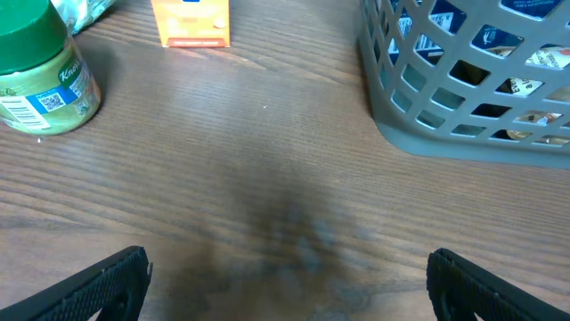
Operator: Compute the depth of pixel (x=198, y=215) in camera coordinates. Answer in centimeters. Number only.
Robot: 20.0
Operator: Give me the direct distance from pixel (x=52, y=26) to pixel (x=384, y=73). Answer in centimeters. Number only.
Robot: 24.0
Operator: what is distance between pixel (x=198, y=215) and pixel (x=250, y=150)
Answer in centimeters. Number only.
Robot: 6.7
Operator: What depth would a depth sensor at the camera report for pixel (x=278, y=286) in centimeters? Number only.
Robot: 18.3
Operator: Where along the depth axis is pixel (x=52, y=26), counting from the camera in centimeters? Number only.
Robot: 17.8
Operator: How far does pixel (x=316, y=235) lie from the point of view of this shot in centimeters? Number only.
Robot: 20.4
